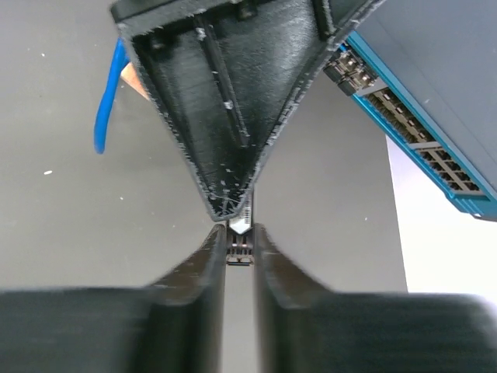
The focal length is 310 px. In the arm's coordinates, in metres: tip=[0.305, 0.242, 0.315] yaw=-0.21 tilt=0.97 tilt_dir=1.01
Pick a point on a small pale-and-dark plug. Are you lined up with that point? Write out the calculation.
Small pale-and-dark plug: at (240, 251)
Spot straight below the gripper: (240, 230)
Error right in the image ≈ -0.001 m
Error up in the image ≈ -0.010 m
Image right, in the arm's axes = (cos(yaw), sin(yaw)) = (cos(-0.21), sin(-0.21)) = (0.978, -0.208)
Image up, in the arm's axes = (-sin(yaw), cos(yaw)) = (0.208, 0.978)
Move = error right × image right + error up × image up = -0.001 × (0.978, -0.208) + (-0.010) × (0.208, 0.978) = (-0.003, -0.010) m
New position = tip + move = (0.305, 0.242) + (-0.003, -0.010) = (0.302, 0.232) m
Length of the move = √((-0.003)² + (-0.010)²) = 0.010 m
Lined up (within 0.02 m)? 0.010 < 0.02, so yes
